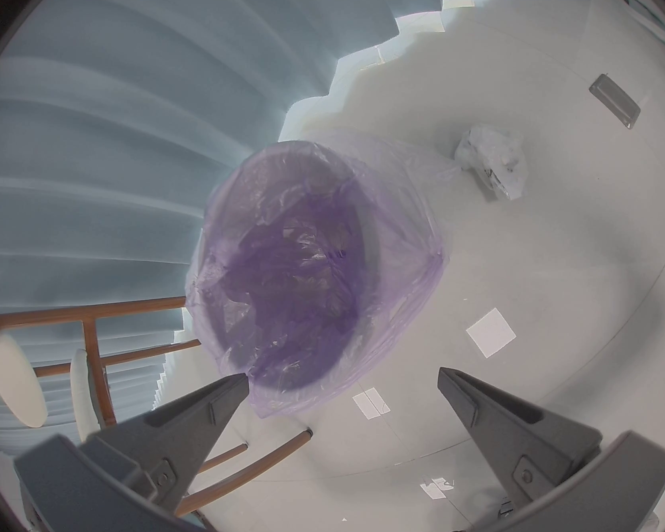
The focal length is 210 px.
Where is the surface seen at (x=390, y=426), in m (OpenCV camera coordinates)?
(0.110, 0.313, 0.327)

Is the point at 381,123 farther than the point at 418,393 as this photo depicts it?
Yes

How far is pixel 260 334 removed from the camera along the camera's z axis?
18.8 cm

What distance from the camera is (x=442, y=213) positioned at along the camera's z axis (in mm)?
304

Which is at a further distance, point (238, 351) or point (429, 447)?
point (429, 447)

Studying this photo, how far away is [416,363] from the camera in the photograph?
0.313 m

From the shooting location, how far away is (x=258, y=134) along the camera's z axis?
417 mm

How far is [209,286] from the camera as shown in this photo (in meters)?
0.202

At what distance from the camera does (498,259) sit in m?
0.255

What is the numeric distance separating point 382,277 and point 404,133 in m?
0.359

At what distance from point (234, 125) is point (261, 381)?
46.5cm

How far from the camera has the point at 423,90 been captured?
0.316 metres

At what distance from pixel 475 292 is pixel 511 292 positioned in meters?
0.056

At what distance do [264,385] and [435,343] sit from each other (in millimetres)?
268

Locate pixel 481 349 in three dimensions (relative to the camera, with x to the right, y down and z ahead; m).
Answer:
(0.232, 0.128, 0.258)

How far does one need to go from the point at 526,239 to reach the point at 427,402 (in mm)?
317

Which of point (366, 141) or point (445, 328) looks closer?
point (445, 328)

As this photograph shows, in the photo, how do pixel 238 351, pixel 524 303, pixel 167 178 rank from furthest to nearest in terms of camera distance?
pixel 167 178 > pixel 524 303 > pixel 238 351

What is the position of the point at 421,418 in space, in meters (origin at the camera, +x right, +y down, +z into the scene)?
(0.159, 0.276, 0.297)

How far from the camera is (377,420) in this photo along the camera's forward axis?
342 mm

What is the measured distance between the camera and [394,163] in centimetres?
34.8

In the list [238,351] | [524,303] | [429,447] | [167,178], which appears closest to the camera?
[238,351]

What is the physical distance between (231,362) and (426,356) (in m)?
0.293
